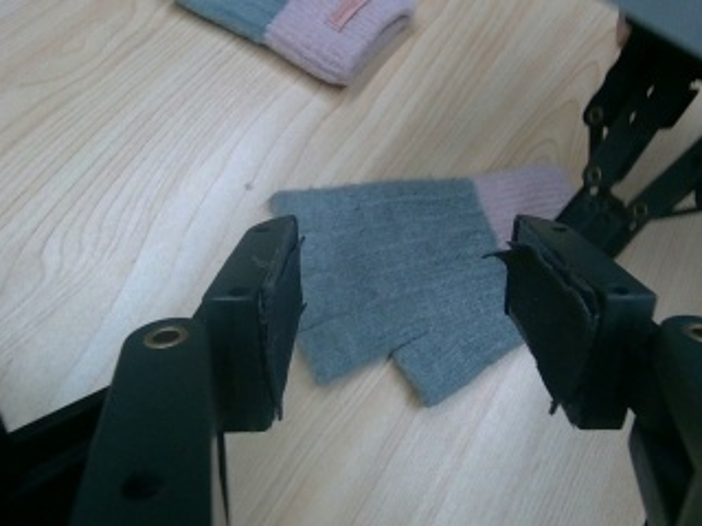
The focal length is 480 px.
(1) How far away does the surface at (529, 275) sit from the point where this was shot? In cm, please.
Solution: 9.8 cm.
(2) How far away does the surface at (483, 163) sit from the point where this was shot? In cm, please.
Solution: 25.8 cm.
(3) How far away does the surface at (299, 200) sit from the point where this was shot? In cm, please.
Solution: 23.2 cm.
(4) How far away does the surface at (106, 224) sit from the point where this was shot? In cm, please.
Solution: 22.0 cm.
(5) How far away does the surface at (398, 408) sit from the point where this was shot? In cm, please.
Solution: 20.6 cm.
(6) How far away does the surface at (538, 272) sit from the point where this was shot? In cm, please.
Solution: 9.3 cm.
